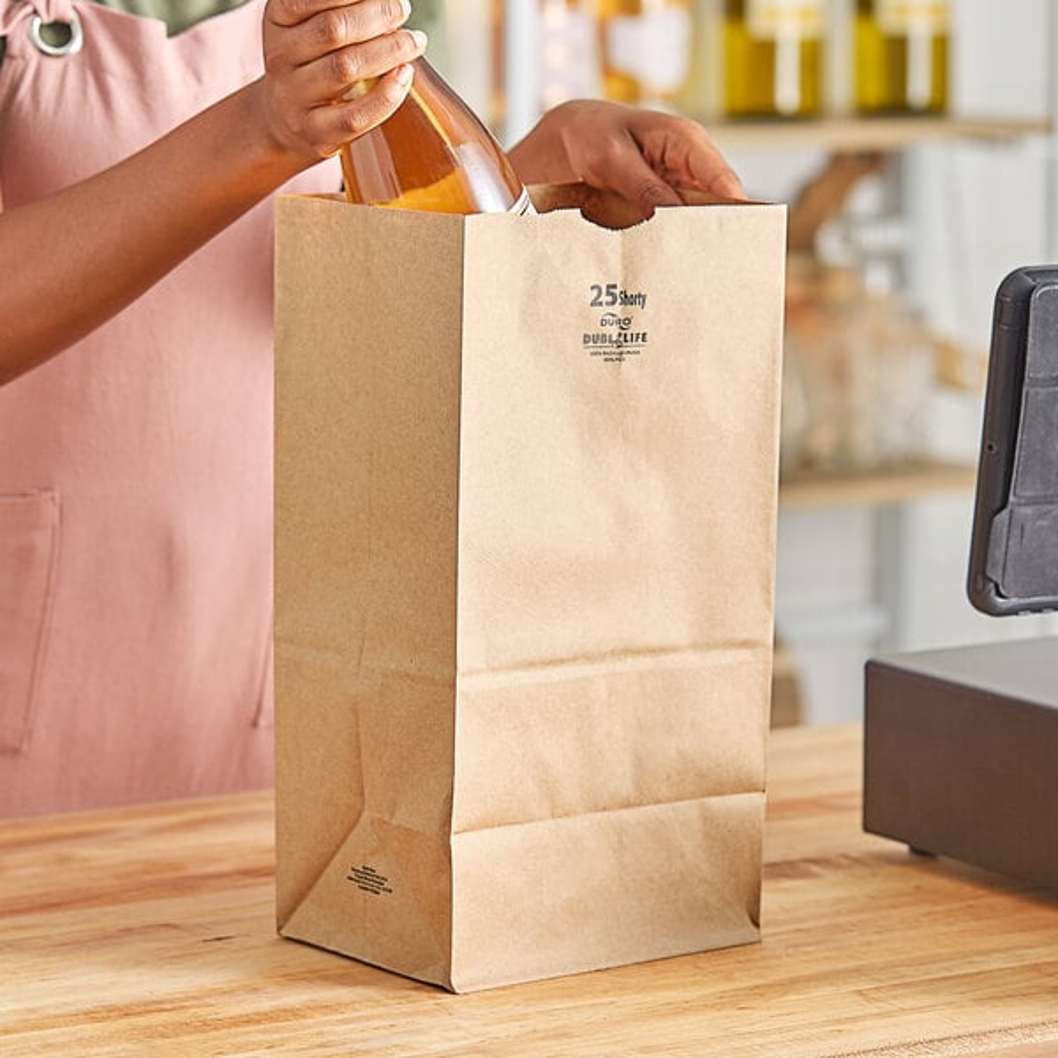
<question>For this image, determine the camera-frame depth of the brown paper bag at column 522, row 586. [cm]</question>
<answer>175.2 centimeters</answer>
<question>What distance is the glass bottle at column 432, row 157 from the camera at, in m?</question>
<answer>1.835 meters</answer>
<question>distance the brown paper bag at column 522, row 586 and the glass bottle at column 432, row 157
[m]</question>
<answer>0.248 meters</answer>
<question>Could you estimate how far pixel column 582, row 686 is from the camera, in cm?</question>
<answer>178.2 centimeters</answer>
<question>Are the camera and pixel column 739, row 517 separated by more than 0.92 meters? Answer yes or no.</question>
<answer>yes</answer>
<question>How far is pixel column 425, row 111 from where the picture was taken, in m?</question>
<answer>1.832 meters</answer>
